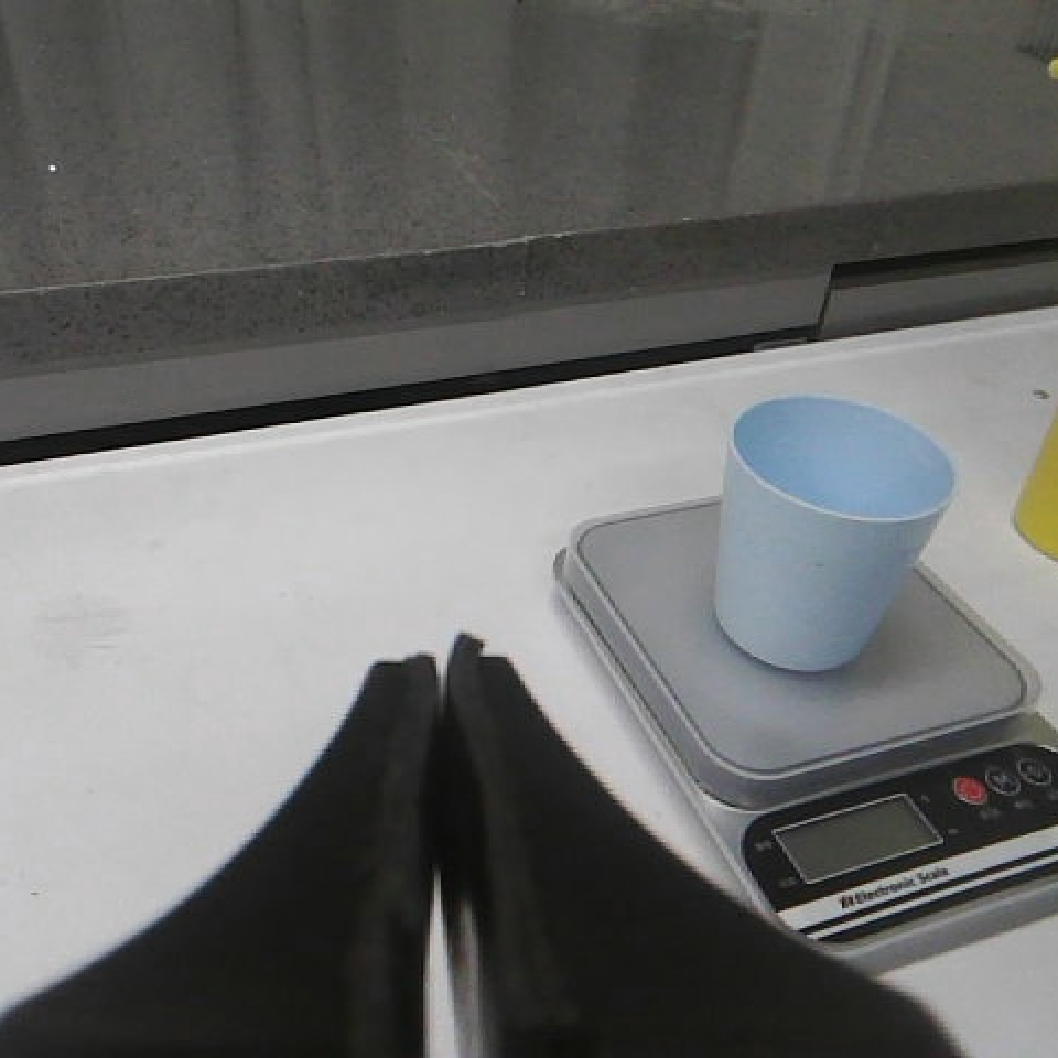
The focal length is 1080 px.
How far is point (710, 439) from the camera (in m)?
0.599
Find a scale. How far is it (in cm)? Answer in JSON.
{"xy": [893, 805], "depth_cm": 37.9}
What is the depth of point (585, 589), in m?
0.452
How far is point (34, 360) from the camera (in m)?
0.527
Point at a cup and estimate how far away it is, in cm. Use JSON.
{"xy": [840, 490], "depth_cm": 41.8}
